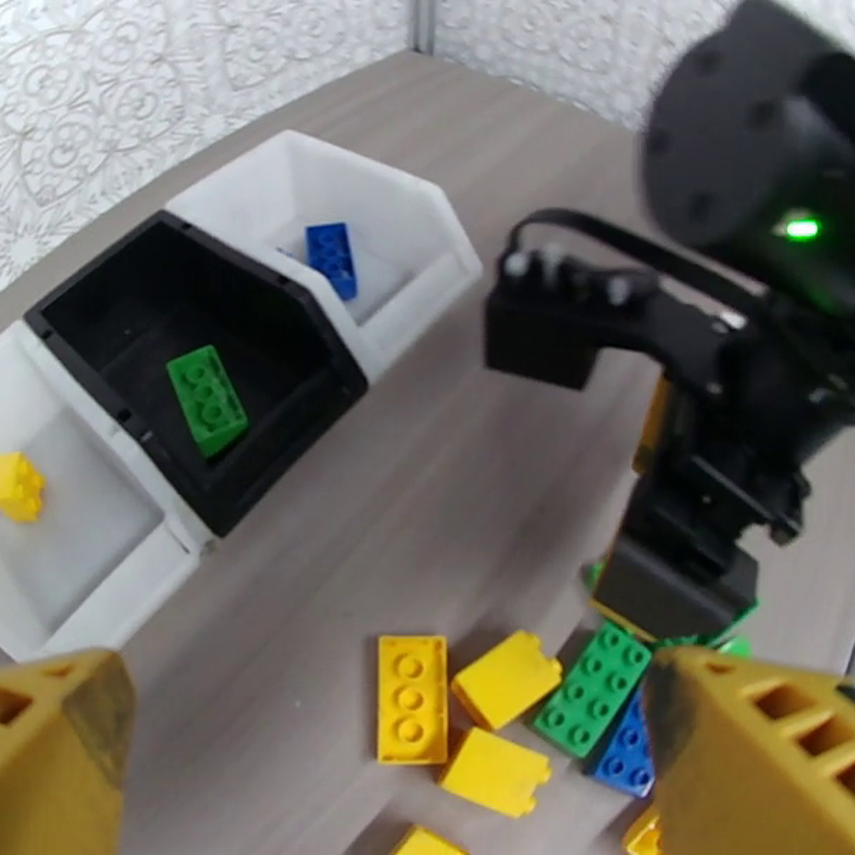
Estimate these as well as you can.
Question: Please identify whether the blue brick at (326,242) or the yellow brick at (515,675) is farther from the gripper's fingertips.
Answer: the blue brick

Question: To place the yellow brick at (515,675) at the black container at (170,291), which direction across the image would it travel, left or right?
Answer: left

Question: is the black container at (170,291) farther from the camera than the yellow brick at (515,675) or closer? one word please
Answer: farther

